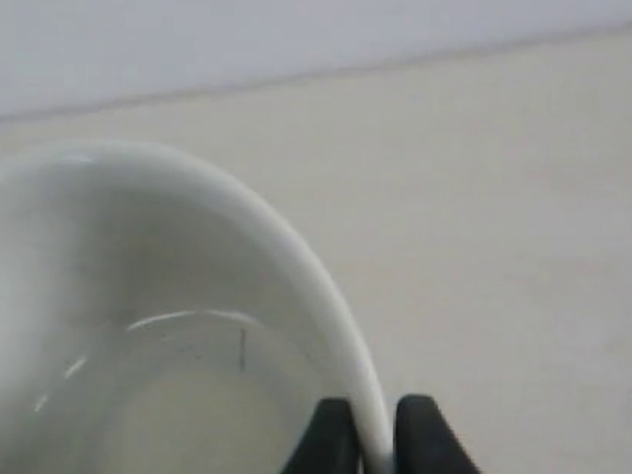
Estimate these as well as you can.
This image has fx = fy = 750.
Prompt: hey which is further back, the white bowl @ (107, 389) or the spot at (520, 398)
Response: spot at (520, 398)

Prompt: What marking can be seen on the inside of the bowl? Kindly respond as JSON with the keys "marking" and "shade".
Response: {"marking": "short thin line", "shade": "dark"}

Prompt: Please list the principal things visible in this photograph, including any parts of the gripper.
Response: A white bowl, dark gripper fingertips, a pale surface

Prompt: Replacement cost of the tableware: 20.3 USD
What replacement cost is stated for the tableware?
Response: 20.3 USD

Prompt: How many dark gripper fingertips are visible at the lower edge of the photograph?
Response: Two

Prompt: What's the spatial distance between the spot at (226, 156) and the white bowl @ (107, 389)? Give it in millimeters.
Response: 199

